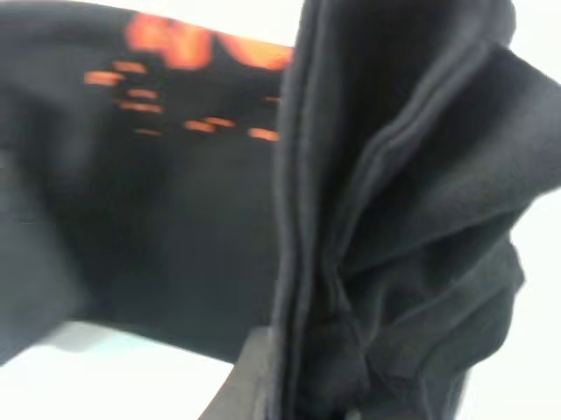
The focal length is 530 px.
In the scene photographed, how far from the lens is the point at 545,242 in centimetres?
25.0

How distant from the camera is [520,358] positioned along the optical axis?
10.06 inches

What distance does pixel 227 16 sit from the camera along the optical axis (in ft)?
0.857

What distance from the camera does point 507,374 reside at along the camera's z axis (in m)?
0.257

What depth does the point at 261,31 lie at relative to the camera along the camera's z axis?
26.0 centimetres

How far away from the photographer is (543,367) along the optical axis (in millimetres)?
254

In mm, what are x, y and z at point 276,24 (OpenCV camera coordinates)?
(-3, -90, 258)

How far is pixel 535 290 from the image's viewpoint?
0.252 m

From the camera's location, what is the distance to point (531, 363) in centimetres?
25.5

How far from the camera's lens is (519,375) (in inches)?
10.08
